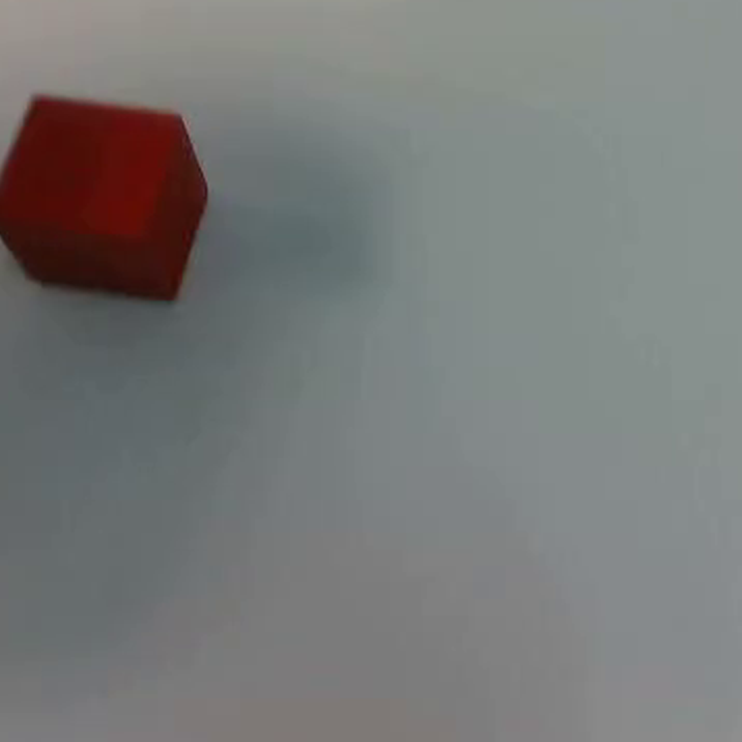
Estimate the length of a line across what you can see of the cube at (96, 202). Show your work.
True size: about 6.2 cm
Edge pixels: (84, 288), (110, 105)
Size in the image = sqrt((110 - 84)^2 + (288 - 105)^2) = 185 px
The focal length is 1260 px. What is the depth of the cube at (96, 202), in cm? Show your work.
Depth = focal length * true size / size in the image = 1260 * 6.2 / 185 = 42.2 cm
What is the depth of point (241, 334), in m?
0.43
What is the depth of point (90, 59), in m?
0.48
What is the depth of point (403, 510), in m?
0.40
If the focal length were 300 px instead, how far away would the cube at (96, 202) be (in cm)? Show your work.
Depth = focal length * true size / size in the image = 300 * 6.2 / 185 = 10.1 cm
